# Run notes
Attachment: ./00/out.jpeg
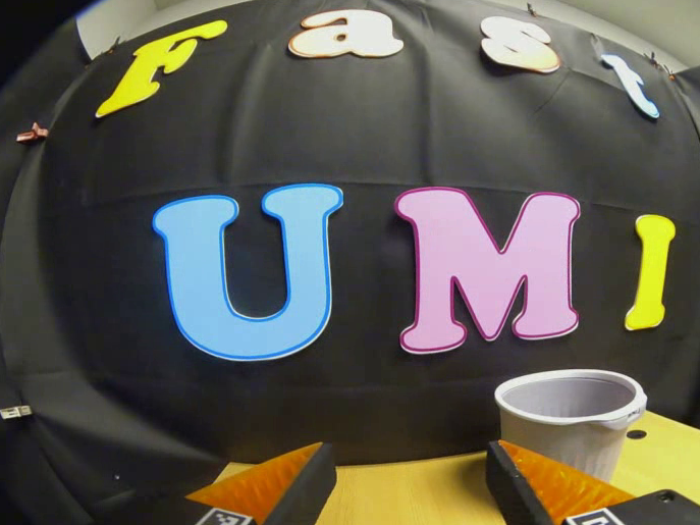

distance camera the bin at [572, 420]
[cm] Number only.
26.8

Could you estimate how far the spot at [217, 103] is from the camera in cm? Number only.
51.6

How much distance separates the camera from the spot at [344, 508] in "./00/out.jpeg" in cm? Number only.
42.0

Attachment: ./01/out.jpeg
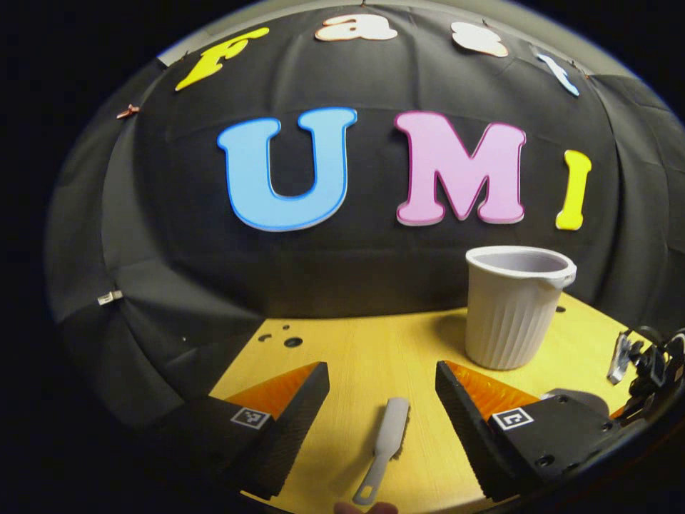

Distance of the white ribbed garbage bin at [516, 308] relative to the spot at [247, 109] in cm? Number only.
73.9

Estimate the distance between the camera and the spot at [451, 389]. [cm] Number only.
9.6

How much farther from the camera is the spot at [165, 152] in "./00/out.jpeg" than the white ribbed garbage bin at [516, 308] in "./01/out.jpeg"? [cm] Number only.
21.2

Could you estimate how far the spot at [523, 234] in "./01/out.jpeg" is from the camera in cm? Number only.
45.8

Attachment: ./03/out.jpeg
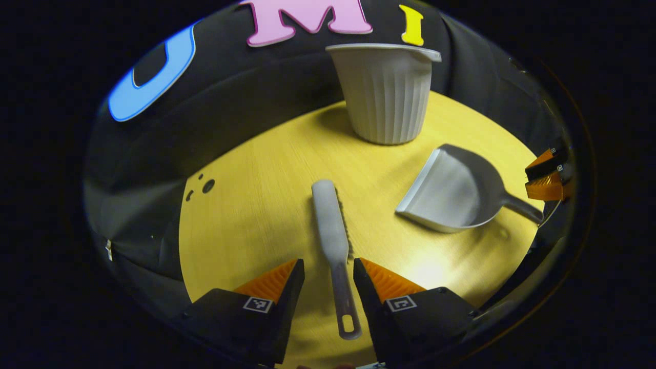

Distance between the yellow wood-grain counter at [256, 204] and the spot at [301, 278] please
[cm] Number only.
21.8

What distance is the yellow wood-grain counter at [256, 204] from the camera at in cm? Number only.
30.3

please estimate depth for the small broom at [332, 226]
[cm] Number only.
19.0

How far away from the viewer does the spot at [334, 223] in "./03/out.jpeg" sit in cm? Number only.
19.2

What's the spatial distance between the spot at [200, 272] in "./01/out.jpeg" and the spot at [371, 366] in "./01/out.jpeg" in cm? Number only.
52.4

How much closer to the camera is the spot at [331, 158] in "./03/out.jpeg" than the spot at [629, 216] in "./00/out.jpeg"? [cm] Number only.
14.9

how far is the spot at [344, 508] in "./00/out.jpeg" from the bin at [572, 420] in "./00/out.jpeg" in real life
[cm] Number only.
42.6

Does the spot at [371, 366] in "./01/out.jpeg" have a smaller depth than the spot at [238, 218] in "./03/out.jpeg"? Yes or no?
no

